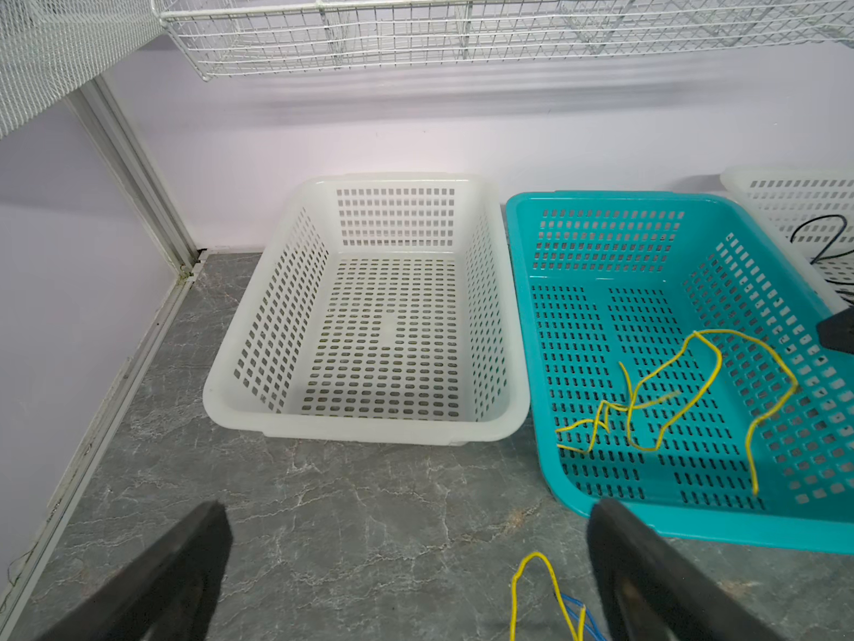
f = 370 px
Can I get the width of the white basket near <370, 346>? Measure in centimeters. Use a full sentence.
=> Width-wise, the white basket near <370, 346> comes in at 26.5 centimeters.
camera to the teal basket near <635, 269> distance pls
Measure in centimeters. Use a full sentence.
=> In this image, the depth of the teal basket near <635, 269> is roughly 48.6 centimeters.
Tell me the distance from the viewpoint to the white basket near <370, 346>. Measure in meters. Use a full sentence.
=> The camera sees the white basket near <370, 346> at a depth of 0.444 meters.
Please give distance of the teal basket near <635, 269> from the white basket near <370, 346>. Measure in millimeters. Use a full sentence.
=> The real-world distance between the teal basket near <635, 269> and the white basket near <370, 346> is approximately 361 millimeters.
